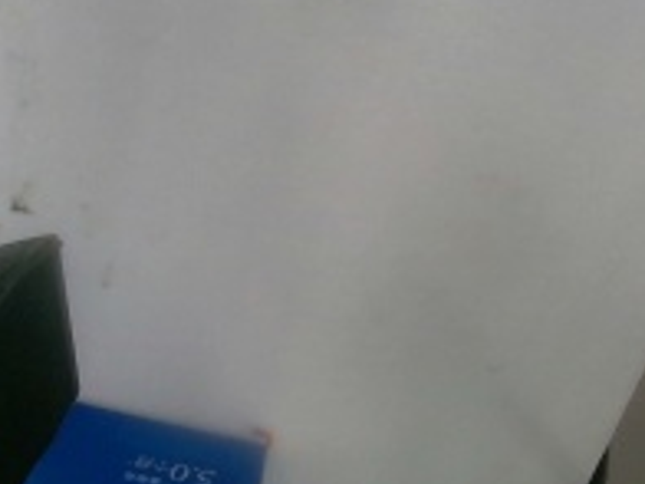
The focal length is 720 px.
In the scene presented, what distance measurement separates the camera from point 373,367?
0.291 meters

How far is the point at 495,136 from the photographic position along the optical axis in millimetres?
256

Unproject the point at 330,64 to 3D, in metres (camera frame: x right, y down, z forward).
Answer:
(0.003, -0.061, 0.247)

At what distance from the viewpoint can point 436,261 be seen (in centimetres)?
27.4

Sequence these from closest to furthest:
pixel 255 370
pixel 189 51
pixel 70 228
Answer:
pixel 189 51, pixel 70 228, pixel 255 370

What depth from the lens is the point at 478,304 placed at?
0.281m

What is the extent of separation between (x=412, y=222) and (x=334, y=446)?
106 millimetres

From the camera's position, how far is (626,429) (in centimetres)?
109.9

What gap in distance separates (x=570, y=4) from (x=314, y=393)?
0.579 feet

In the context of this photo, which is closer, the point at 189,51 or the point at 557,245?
the point at 189,51

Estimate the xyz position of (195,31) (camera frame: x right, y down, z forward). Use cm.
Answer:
(-4.3, -7.2, 24.3)

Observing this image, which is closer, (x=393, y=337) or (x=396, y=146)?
(x=396, y=146)

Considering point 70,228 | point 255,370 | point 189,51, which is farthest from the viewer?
point 255,370

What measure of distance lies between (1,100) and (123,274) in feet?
0.252

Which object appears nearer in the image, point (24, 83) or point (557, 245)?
point (24, 83)

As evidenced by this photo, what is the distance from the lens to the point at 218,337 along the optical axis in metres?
0.287

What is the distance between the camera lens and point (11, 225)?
0.271 m

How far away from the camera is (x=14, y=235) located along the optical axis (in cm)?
27.2

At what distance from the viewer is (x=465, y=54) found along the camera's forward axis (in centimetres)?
24.5

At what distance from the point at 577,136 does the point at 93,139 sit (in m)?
0.174

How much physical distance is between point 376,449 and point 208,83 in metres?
0.167

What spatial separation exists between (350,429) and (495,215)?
110mm

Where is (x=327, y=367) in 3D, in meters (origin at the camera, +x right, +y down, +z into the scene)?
(0.002, 0.051, 0.292)
